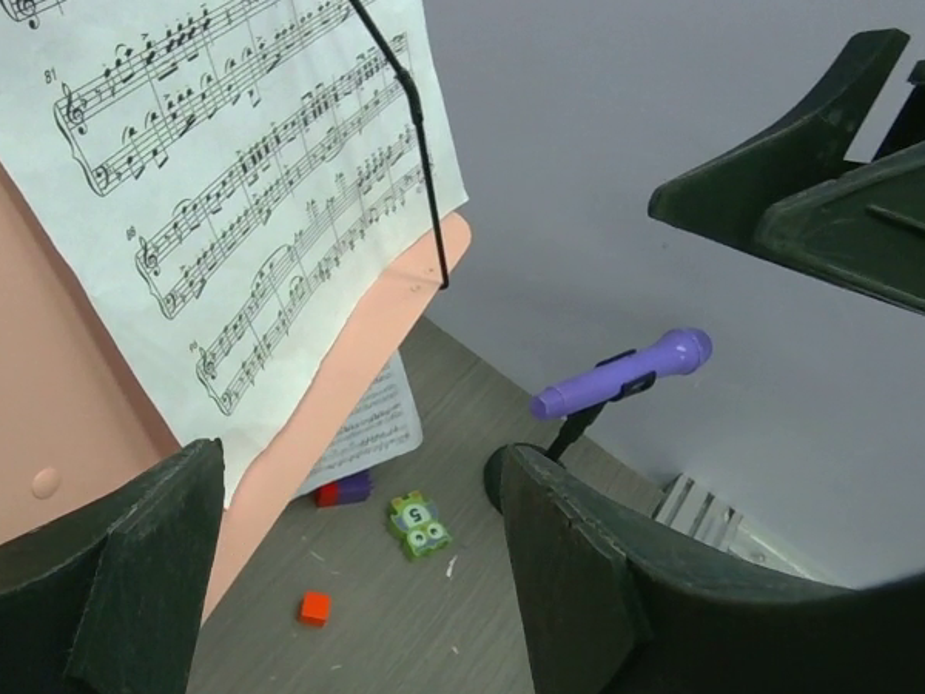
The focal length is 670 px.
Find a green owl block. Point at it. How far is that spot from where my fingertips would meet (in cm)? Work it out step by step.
Where the fingertips would meet: at (360, 454), depth ≈ 14.9 cm
Green owl block: at (413, 515), depth ≈ 75.2 cm
Forward = object depth − fingertip depth = 75.2 − 14.9 = 60.3 cm
Right of the fingertips ≈ 5.0 cm
Down from the fingertips ≈ 14.2 cm
Distance = √(forward² + right² + down²) = √(60.3² + 5.0² + 14.2²) = 62.2 cm
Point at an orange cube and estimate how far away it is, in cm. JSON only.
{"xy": [315, 609], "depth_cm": 65.9}
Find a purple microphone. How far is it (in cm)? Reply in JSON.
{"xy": [677, 353], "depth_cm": 67.2}
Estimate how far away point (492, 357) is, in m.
0.98
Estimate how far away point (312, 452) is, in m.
0.24
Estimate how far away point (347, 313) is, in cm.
28.8
